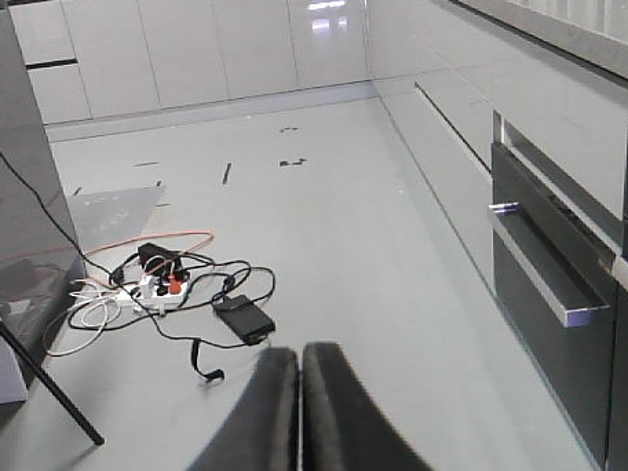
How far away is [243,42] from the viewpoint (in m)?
3.649

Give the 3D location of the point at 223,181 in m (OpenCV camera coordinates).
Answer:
(-0.391, -0.236, 2.935)

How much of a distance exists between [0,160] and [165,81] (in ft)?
6.889

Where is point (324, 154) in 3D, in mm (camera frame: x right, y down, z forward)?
(47, -366, 3080)

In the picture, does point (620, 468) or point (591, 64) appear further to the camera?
point (620, 468)

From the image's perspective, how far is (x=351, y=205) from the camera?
8.274 feet

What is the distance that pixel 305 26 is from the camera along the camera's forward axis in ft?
11.906

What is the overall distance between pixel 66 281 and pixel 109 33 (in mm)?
1969

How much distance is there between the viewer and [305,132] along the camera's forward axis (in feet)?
11.241

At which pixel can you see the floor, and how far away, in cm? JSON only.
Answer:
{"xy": [349, 271], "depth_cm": 207.6}

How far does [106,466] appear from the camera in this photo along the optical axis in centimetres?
144.9

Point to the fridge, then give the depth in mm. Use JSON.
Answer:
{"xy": [6, 153], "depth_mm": 1774}

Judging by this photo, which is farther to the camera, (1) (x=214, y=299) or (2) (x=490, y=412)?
(1) (x=214, y=299)

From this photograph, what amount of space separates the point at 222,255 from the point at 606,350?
4.748 feet

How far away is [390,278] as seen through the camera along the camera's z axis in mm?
2011

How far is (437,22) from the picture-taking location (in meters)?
1.838

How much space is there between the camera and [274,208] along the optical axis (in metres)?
2.596

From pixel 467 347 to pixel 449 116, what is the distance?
644mm

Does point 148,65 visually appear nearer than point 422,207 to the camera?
No
